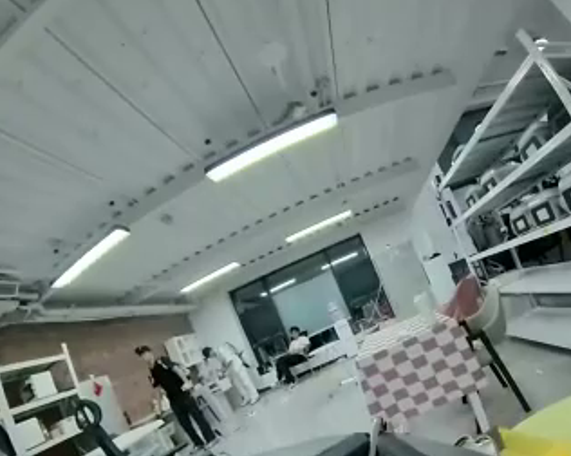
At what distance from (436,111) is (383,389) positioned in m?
3.456

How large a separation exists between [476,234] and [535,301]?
364.3 cm

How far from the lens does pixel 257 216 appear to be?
4707mm

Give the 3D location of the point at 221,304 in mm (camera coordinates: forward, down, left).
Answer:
(5413, 1454, 1308)

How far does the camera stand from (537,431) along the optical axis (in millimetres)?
253

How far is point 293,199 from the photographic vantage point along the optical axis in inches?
183.74

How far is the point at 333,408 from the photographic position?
112.29 inches

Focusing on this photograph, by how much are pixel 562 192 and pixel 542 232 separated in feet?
0.962

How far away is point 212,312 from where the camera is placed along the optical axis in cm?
540.2

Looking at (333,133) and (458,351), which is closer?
(458,351)

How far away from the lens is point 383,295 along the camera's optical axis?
501.6 centimetres

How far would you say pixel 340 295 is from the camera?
5110 millimetres

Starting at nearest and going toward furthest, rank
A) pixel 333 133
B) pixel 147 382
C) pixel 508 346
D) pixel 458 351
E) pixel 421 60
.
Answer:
pixel 458 351, pixel 508 346, pixel 421 60, pixel 333 133, pixel 147 382

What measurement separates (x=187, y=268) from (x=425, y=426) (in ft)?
15.232

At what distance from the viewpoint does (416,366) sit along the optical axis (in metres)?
1.232

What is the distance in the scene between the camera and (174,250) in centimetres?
459.3

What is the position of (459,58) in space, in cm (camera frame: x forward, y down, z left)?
(235.7, -186.6, -160.4)

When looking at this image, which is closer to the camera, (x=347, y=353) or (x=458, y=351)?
(x=458, y=351)

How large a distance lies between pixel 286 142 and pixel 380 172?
263.8cm

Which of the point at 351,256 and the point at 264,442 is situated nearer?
the point at 264,442

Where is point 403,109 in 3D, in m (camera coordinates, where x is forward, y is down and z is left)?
(3.153, -1.518, -1.341)

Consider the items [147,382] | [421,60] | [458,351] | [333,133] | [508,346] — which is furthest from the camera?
[147,382]

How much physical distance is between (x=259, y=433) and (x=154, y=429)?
1461 millimetres
